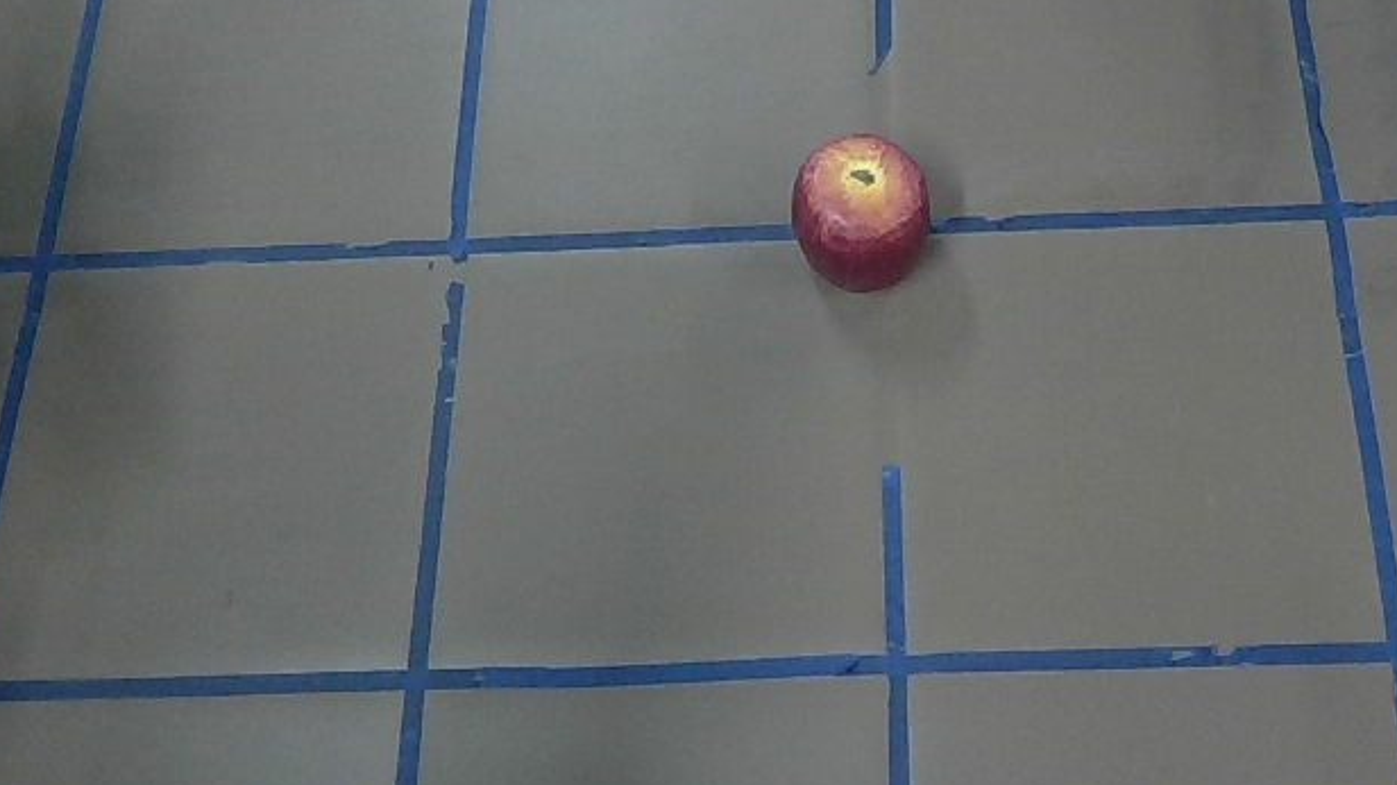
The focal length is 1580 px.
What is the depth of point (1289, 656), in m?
0.775
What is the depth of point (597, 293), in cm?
87.4
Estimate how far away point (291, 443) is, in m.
0.854
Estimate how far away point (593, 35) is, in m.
0.946
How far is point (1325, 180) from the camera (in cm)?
88.0
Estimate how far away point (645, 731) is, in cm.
77.8
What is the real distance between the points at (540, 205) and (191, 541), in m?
0.256
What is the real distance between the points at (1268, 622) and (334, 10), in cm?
64.4
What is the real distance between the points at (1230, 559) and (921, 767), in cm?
18.6
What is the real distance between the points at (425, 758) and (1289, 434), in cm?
46.5
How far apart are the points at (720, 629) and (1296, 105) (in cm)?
43.3
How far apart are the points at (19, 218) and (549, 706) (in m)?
0.430
